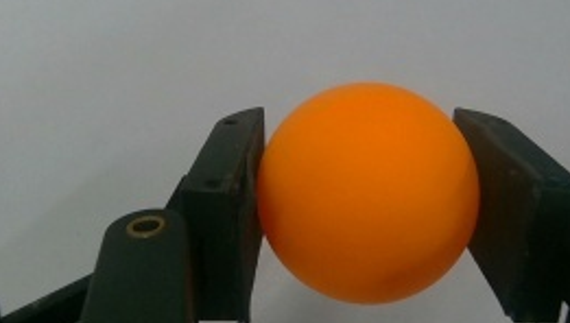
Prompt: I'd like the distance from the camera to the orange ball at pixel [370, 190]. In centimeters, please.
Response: I'd estimate 7.6 centimetres.

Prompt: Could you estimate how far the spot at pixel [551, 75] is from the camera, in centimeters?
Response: The camera is 19.1 centimetres from the spot at pixel [551, 75].

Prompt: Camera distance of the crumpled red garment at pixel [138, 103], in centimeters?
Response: I can't spot any crumpled red garment.

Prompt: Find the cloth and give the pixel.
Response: I'd need a view that shows the cloth, and this one doesn't.

